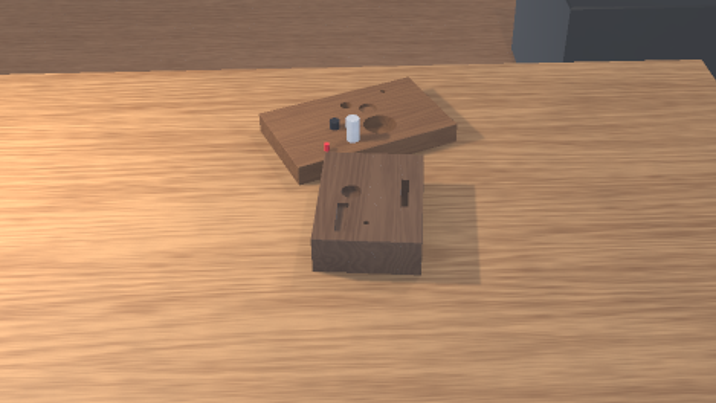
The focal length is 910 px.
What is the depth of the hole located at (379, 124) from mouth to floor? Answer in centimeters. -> 1.5 centimetres.
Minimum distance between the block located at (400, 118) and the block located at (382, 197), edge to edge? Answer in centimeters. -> 0.8 centimetres.
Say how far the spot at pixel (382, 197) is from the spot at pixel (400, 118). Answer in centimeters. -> 18.3 centimetres.
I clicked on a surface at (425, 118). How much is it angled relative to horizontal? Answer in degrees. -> 0°.
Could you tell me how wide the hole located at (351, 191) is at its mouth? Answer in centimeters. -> 2.2 centimetres.
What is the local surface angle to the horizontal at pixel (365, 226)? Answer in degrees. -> 1°.
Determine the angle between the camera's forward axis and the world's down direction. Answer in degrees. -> 52°.
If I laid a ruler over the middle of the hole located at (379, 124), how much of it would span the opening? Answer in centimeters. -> 4.0 centimetres.
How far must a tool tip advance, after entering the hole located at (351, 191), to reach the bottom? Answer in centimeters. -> 0.7 centimetres.
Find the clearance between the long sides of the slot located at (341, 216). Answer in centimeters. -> 1.1 centimetres.
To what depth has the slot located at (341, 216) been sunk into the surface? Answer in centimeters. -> 0.5 centimetres.
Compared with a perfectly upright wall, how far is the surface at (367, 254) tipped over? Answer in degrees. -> 0°.
